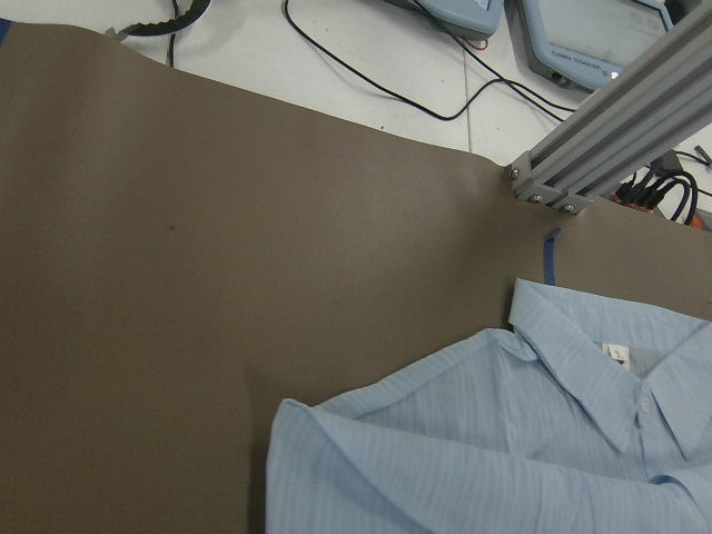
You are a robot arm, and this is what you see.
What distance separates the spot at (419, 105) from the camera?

approximately 57.3 cm

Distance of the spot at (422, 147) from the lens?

approximately 40.2 cm

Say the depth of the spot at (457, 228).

approximately 38.5 cm

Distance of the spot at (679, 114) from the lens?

approximately 32.3 cm

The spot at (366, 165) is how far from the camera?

approximately 37.5 cm

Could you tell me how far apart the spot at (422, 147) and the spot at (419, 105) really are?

approximately 19.3 cm

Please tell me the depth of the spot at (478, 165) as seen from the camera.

approximately 41.6 cm

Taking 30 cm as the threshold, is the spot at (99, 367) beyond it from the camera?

nope

